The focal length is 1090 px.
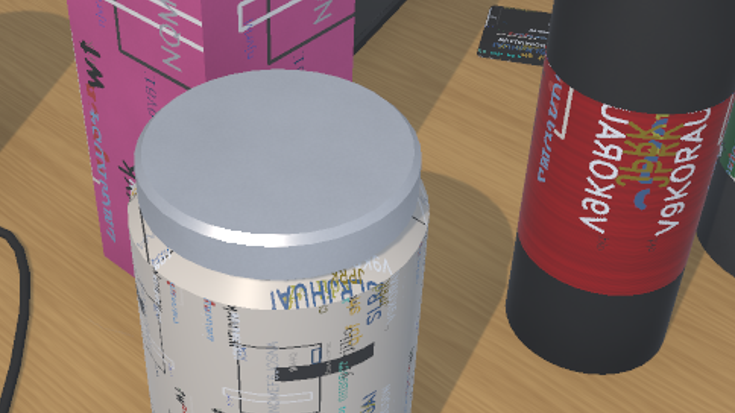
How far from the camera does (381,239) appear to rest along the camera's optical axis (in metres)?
0.276

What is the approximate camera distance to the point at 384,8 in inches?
22.91

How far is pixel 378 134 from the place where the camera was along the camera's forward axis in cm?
29.4

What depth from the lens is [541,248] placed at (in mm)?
381

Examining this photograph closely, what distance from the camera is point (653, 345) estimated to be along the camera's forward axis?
404mm

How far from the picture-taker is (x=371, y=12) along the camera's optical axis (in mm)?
578

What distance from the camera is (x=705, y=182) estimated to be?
359mm

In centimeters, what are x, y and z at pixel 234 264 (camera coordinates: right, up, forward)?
(-3.2, -1.4, 26.7)

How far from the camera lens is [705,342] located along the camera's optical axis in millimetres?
417

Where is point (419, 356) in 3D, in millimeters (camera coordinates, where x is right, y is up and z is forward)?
(19, -55, 406)

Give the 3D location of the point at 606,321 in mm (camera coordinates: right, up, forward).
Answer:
(82, -39, 385)

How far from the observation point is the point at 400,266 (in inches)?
11.18
